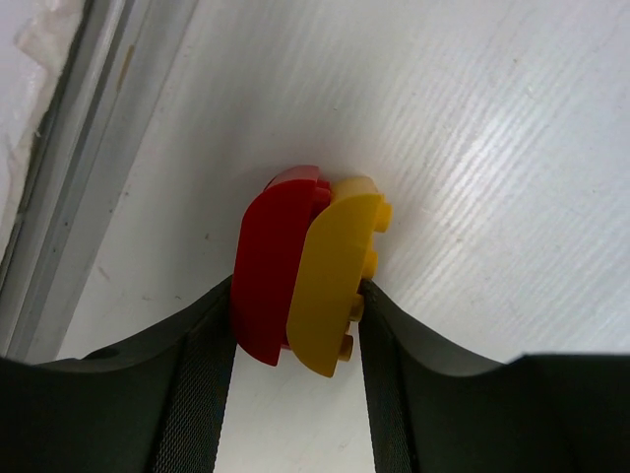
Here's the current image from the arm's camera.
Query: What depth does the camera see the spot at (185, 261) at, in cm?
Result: 15.0
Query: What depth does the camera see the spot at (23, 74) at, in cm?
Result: 12.7
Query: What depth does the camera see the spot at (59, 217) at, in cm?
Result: 14.7
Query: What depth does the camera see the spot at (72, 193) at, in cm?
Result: 14.4
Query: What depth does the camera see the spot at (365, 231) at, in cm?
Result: 11.1
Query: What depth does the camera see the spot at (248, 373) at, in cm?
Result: 16.5
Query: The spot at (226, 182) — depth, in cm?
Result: 14.0
